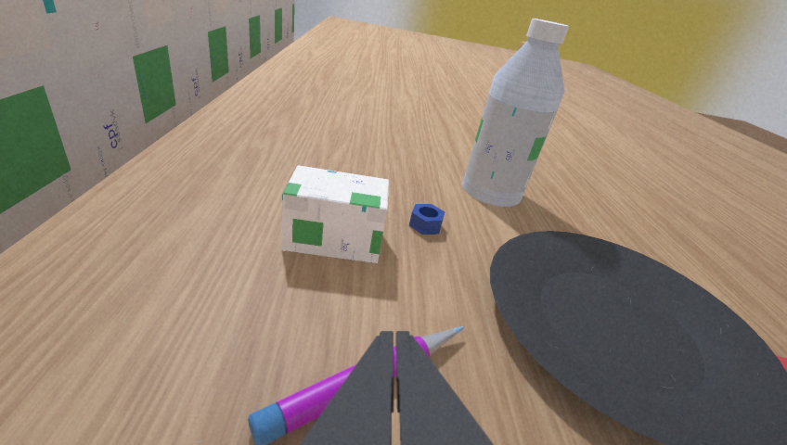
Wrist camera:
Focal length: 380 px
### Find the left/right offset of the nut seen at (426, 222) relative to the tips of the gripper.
Right by 0.026 metres.

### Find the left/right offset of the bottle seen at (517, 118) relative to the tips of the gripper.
Right by 0.105 metres.

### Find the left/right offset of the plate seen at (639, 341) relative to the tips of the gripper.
Right by 0.155 metres.

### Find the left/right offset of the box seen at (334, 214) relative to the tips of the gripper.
Left by 0.038 metres.

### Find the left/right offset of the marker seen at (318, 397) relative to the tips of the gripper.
Left by 0.033 metres.

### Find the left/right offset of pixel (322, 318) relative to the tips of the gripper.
Left by 0.041 metres.

